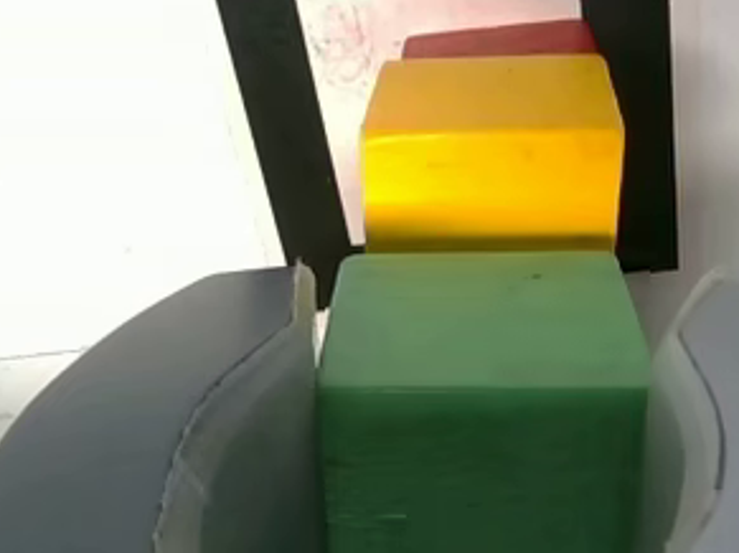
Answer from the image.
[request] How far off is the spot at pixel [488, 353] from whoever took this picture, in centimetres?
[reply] about 12.1 cm
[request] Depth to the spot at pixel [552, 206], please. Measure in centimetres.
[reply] about 16.0 cm
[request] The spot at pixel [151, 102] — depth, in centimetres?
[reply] about 24.3 cm
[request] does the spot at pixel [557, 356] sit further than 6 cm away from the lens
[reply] yes
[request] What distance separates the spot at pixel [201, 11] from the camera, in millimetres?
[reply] about 232 mm
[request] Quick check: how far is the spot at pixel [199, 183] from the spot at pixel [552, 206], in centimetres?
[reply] about 11.8 cm
